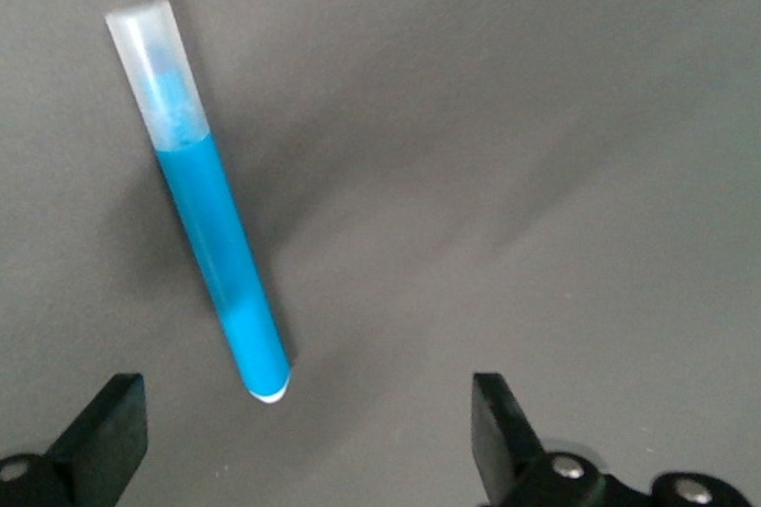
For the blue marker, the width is 0.6 inches.
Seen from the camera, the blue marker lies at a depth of 5.7 inches.
